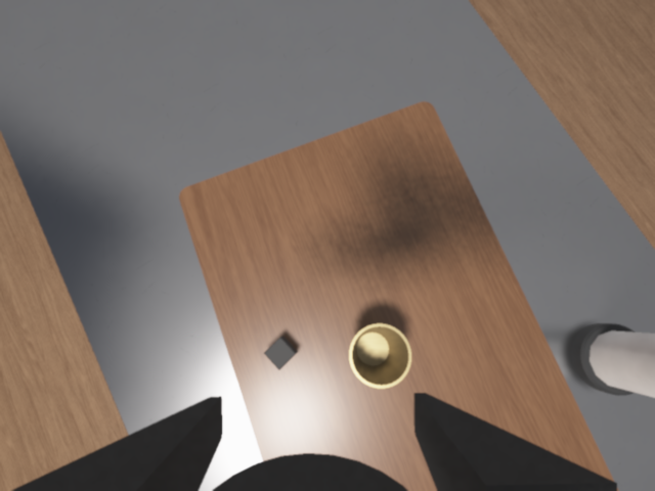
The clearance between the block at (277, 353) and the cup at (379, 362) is 7 centimeters.
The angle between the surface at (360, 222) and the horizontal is 0°.
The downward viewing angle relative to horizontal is 79°.
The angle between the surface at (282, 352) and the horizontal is 0°.
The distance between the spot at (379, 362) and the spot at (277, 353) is 14 centimeters.
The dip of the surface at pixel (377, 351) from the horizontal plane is 0°.
